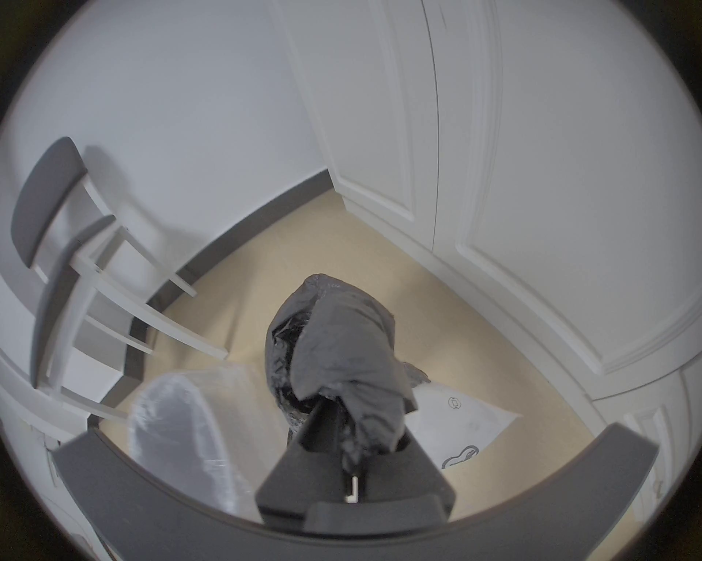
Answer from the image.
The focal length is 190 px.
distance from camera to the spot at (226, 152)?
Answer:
about 48.5 centimeters
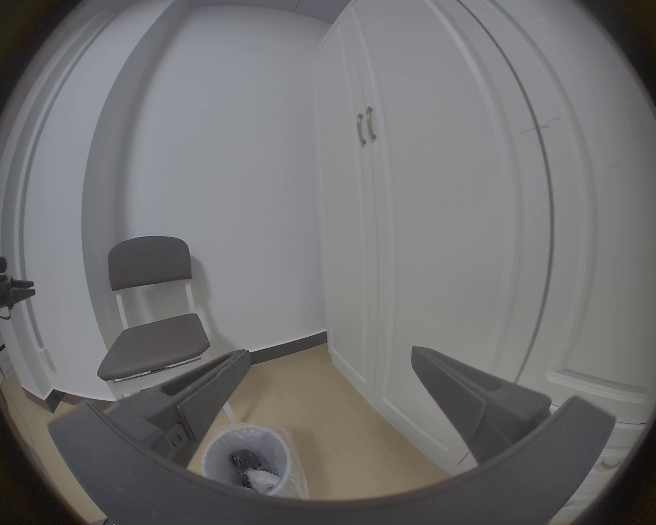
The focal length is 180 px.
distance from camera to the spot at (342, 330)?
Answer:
about 76.3 centimeters
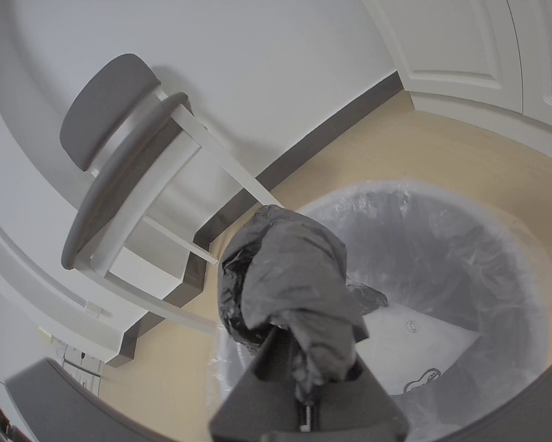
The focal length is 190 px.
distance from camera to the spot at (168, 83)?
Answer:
about 54.1 centimeters
